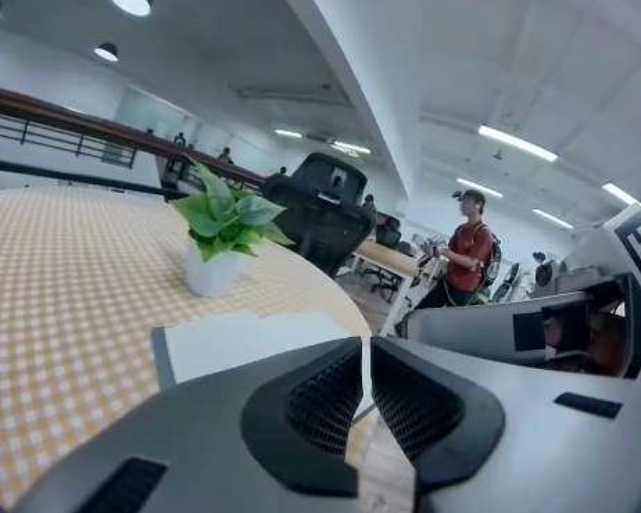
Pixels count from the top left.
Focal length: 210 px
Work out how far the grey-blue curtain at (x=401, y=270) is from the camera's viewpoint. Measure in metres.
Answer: not visible
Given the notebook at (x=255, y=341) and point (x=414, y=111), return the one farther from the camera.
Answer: point (x=414, y=111)
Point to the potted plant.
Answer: (x=221, y=230)
